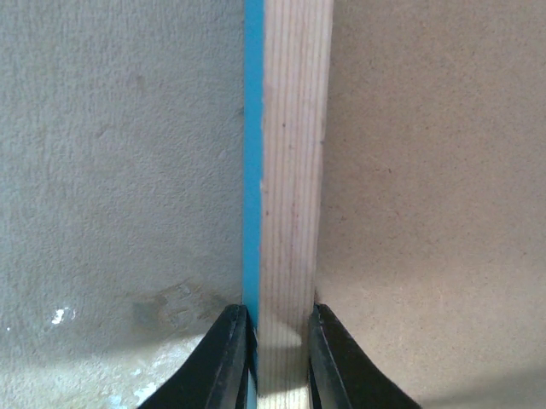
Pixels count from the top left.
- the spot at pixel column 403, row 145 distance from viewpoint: 9.5 cm
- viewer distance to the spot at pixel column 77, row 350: 8.9 cm
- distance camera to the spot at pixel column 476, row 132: 10.0 cm
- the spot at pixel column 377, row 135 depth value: 9.3 cm
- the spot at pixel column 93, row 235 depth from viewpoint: 8.3 cm
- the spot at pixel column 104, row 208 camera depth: 8.2 cm
